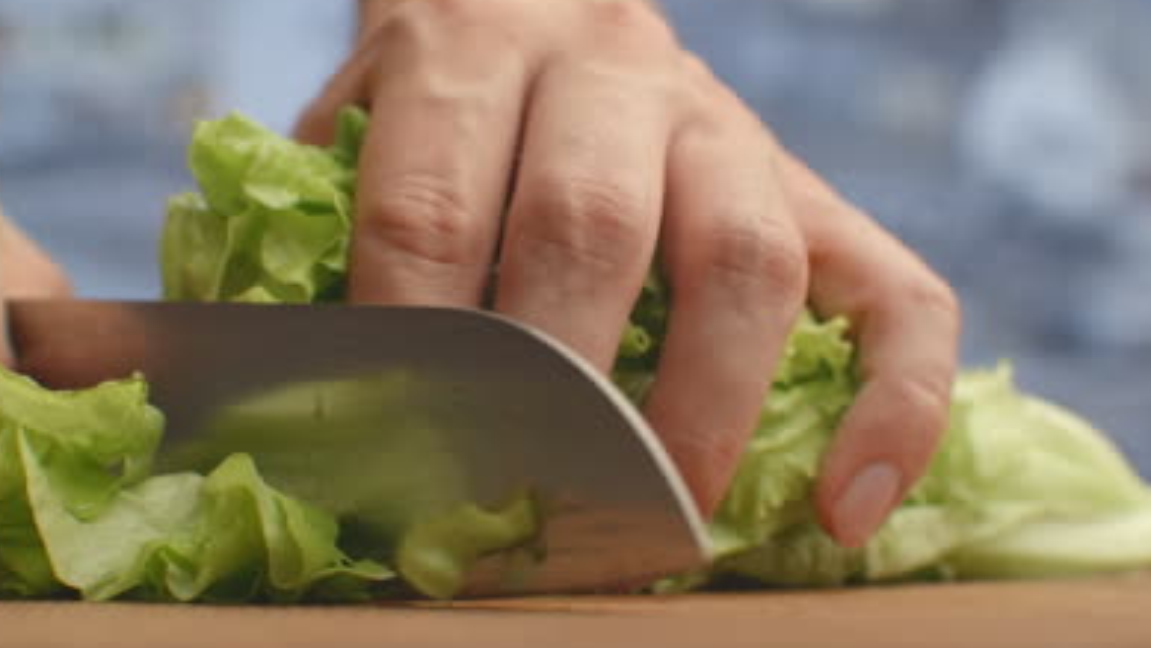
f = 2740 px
The estimated depth of the knife at pixel [397, 424] from the camera is 0.442 m.
The camera is separated from the spot at pixel [611, 486] by 0.411 m.
The spot at pixel [303, 232] sits 0.479 m from the camera.
